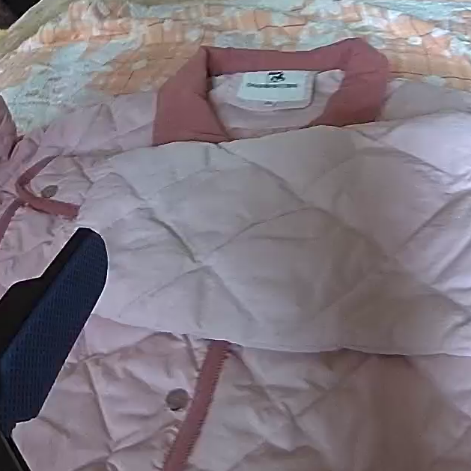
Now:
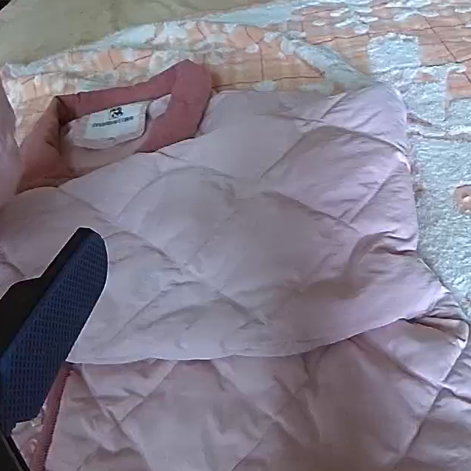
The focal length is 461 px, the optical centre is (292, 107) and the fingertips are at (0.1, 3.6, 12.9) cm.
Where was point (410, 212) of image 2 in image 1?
out of view
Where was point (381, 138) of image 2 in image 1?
out of view
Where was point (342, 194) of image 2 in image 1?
out of view
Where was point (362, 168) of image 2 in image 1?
out of view
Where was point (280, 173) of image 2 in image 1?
out of view
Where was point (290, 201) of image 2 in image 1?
out of view
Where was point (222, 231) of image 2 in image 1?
[433, 225]
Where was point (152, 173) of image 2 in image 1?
[347, 148]
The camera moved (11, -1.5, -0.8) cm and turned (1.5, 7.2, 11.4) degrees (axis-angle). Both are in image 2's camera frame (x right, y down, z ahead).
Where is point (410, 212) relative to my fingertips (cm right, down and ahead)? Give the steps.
Match in image 1: out of view, so can't triangulate
Estimated depth ≈ 27.0 cm
Right of the camera ≈ 7.2 cm
Down from the camera ≈ 6.4 cm
Offset = (right, down, depth) - fingertips = (7.2, 6.4, 27.0) - (0.1, 3.6, 12.9) = (7.1, 2.8, 14.1) cm
If I closed now, would that point be between the fingertips? no
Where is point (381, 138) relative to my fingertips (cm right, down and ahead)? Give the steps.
Match in image 1: out of view, so can't triangulate
Estimated depth ≈ 30.9 cm
Right of the camera ≈ 6.1 cm
Down from the camera ≈ 2.2 cm
Offset = (right, down, depth) - fingertips = (6.1, 2.2, 30.9) - (0.1, 3.6, 12.9) = (6.0, -1.4, 18.0) cm
If I closed now, would that point be between the fingertips? no
